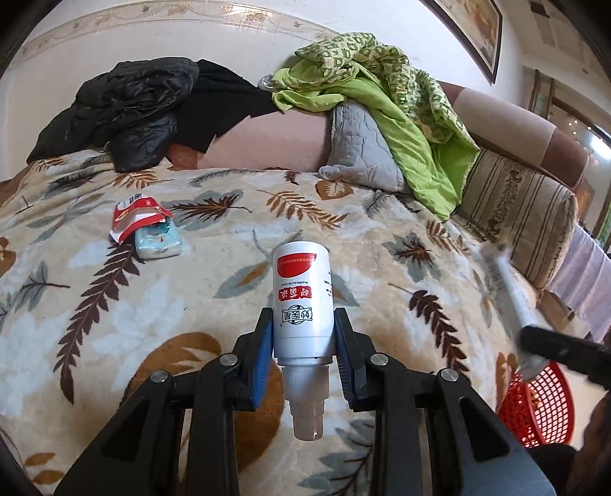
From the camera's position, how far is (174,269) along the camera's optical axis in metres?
0.226

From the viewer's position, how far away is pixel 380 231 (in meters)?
0.400

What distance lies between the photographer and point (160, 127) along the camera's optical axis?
412 millimetres

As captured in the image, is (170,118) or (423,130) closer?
(170,118)

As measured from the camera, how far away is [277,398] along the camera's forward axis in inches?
5.69

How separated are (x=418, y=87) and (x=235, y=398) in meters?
1.012

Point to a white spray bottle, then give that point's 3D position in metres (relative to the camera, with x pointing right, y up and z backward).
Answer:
(302, 298), at (-0.001, -0.020, -0.103)

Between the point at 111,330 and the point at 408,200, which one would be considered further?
the point at 408,200

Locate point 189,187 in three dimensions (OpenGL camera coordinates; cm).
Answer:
(-22.4, 12.9, -40.5)

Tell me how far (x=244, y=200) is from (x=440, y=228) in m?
0.447

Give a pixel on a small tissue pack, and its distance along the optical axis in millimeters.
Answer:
[159,242], 223 millimeters

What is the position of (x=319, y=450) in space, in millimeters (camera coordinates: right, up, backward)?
(10, -132, -115)

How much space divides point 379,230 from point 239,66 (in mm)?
784

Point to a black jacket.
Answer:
(126, 107)

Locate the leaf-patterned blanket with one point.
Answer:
[115,324]

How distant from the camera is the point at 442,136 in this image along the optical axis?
681mm

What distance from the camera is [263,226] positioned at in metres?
0.334

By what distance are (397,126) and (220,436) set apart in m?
0.792

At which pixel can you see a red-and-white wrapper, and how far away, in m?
[134,218], 0.230 m

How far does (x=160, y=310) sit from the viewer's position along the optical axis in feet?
0.591

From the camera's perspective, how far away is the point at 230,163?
0.572 m

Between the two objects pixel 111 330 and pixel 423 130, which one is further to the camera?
pixel 423 130
